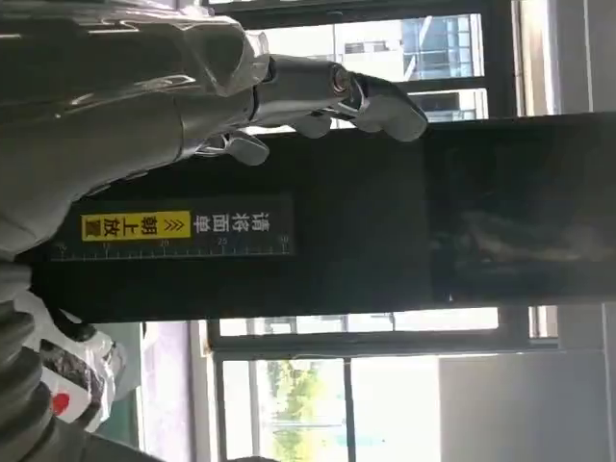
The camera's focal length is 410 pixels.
i need the depth for the yellow label @ (136,225)
Give it in inches. 13.6 inches
Please compute the straight-line distance between the yellow label @ (136,225) and the spot at pixel (91,295). Give it in inches. 2.8 inches
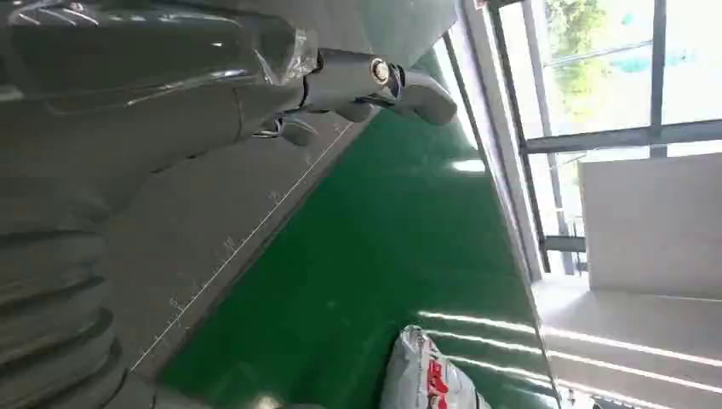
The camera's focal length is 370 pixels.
i need the depth for the spot at pixel (127,227)
Give it in inches. 7.3 inches
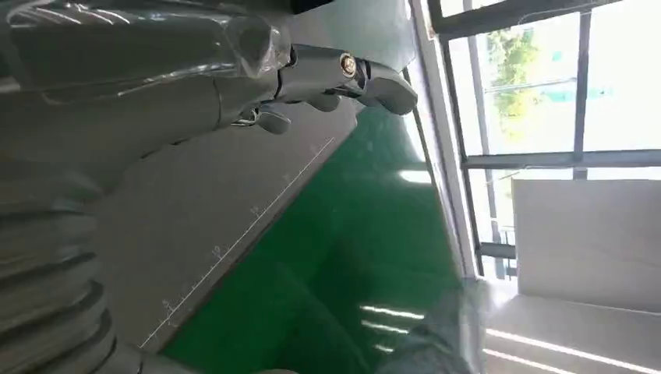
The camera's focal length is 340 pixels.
i need the depth for the spot at pixel (450,181)
Give it in inches. 111.2 inches
